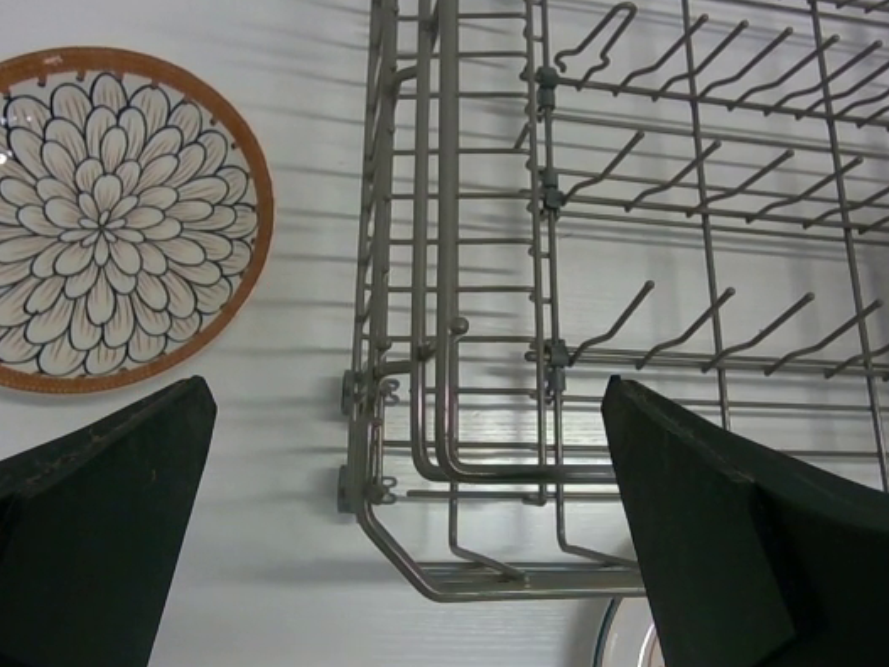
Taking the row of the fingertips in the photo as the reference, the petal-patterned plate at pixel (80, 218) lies above it.
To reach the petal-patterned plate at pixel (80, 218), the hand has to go left.
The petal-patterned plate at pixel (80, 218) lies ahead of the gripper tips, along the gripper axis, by 210 mm.
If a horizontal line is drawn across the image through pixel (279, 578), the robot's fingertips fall above it.
